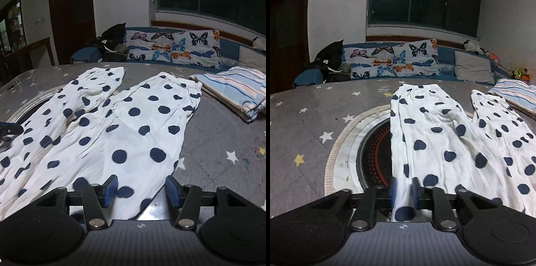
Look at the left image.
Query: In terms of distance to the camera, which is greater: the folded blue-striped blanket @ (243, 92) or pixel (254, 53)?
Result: pixel (254, 53)
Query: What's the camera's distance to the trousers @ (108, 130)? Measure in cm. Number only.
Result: 22.8
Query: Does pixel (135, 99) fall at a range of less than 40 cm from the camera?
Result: yes
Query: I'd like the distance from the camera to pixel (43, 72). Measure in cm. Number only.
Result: 53.8
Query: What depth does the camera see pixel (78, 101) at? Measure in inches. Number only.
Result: 11.2
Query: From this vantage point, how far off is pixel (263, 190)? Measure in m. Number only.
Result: 0.135
